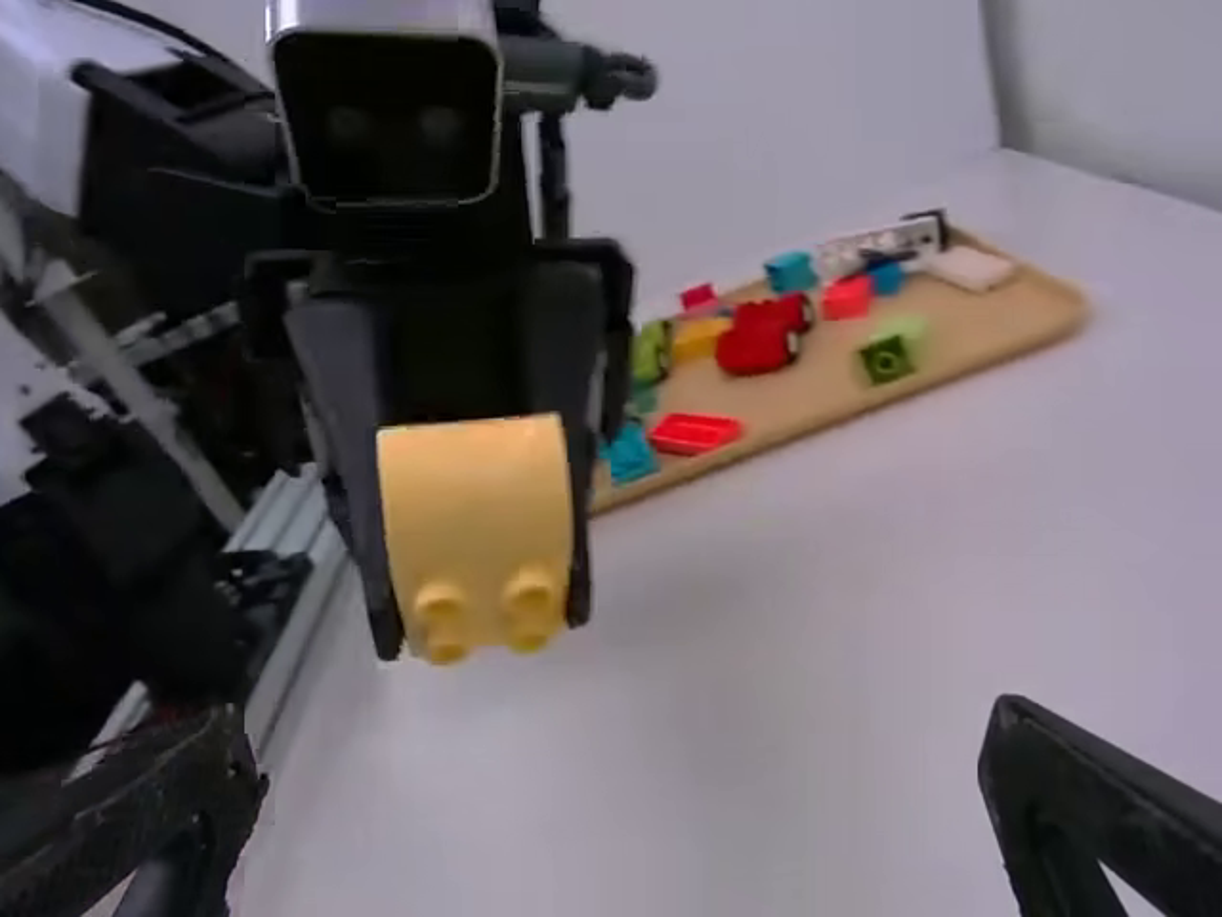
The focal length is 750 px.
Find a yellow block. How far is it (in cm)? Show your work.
Location: (474, 501)
Edge pixels: (468, 421), (490, 644)
Apparent size = √((490 - 468)² + (644 - 421)²) = 224 px
Real size ≈ 3.9 cm
Depth = focal length × real size / apparent size = 750 × 3.9 / 224 = 13.1 cm
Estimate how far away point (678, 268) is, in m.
0.822
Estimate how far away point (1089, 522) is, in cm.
33.8
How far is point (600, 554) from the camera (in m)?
0.468
